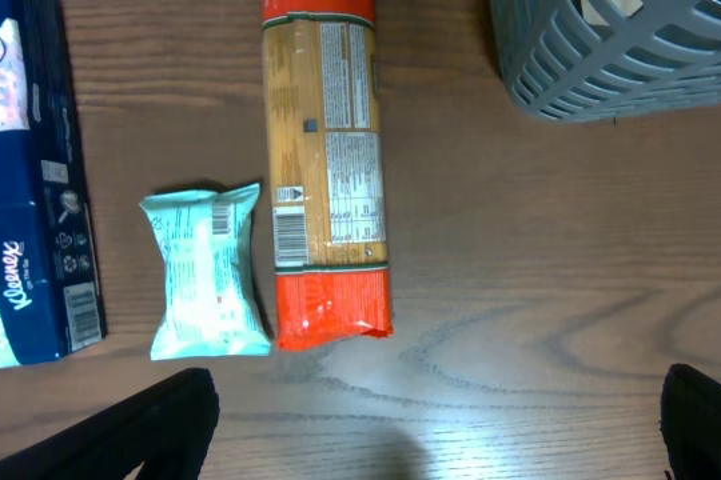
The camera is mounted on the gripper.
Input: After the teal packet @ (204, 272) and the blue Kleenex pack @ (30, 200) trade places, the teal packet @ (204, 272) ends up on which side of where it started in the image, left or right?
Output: Left
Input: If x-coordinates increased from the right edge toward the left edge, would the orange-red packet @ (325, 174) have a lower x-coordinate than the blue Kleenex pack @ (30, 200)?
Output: Yes
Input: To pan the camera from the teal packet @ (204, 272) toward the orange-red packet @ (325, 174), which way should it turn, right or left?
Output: Right
